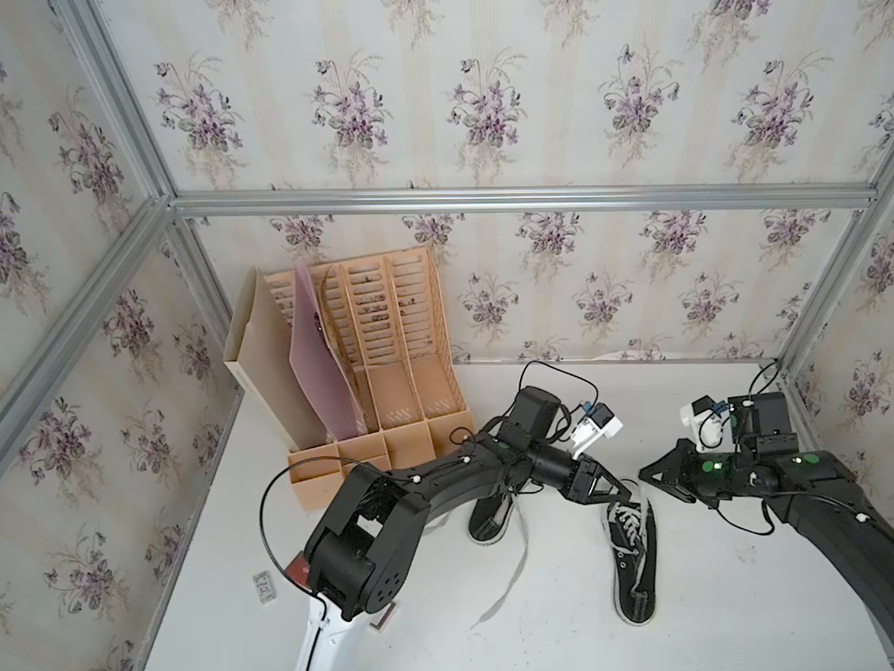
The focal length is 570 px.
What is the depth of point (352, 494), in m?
0.580
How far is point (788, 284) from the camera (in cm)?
113.0
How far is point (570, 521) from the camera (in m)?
0.986
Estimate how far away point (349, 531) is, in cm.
57.0
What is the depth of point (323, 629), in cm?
58.5
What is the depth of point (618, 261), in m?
1.096
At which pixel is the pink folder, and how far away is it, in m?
(340, 415), 0.971 m
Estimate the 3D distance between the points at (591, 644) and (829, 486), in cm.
43.9
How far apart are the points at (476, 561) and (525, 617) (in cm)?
12.3
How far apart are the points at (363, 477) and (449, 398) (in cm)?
60.5
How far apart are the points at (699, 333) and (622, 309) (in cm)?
19.0
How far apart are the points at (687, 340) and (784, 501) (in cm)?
70.6
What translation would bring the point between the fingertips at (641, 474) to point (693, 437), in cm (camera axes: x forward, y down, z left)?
-8.5, -5.8, -4.8
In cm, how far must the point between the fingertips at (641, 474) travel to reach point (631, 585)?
18.3
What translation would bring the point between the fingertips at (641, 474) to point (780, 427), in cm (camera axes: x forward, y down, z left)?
-18.2, -7.3, -11.5
